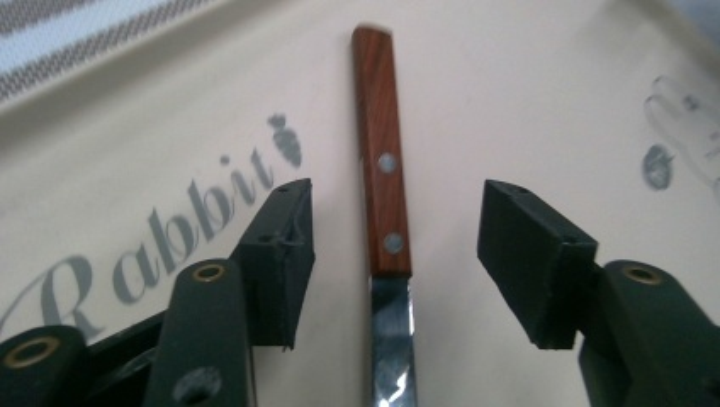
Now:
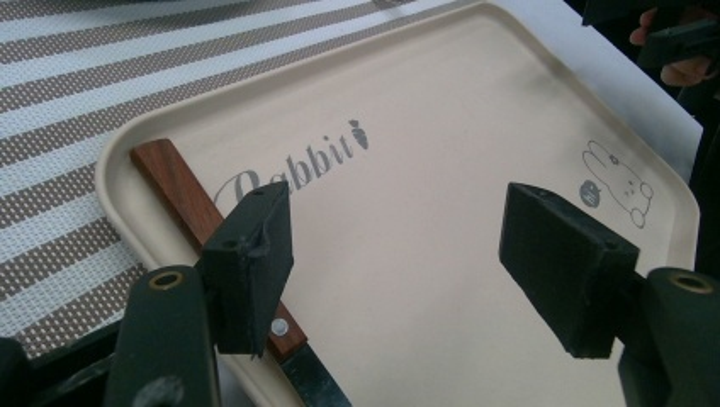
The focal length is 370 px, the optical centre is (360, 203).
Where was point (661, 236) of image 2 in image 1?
out of view
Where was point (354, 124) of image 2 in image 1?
[277, 123]
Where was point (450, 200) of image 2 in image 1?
[444, 230]
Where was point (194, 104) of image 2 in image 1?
out of view
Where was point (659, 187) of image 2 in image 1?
out of view
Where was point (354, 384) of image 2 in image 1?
out of view
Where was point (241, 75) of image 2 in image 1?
[69, 64]
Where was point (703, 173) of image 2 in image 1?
out of view
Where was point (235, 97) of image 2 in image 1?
[32, 120]
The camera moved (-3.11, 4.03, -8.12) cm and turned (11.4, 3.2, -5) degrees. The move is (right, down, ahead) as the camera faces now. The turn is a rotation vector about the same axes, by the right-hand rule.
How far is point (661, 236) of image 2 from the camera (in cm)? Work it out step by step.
In image 1: out of view, so can't triangulate
Depth ≈ 29.1 cm
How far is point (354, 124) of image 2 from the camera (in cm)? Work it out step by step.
In image 1: (277, 123)
Lens distortion: small
With the camera's turn undone = (277, 123) rotated by (-11.4, -3.2, 5) degrees = (261, 189)
Disparity in x = 261 − 354 = -93 px
Pixels from centre = 261 − 360 = -99 px
Depth = (focal length × move right − pixels from centre × move ahead) / disparity = (370 × (-3.11) − (-99) × (-8.12)) / (-93) = (-1150.7 − 803.88) / (-93) = -1954.58 / (-93) = 21.0 cm
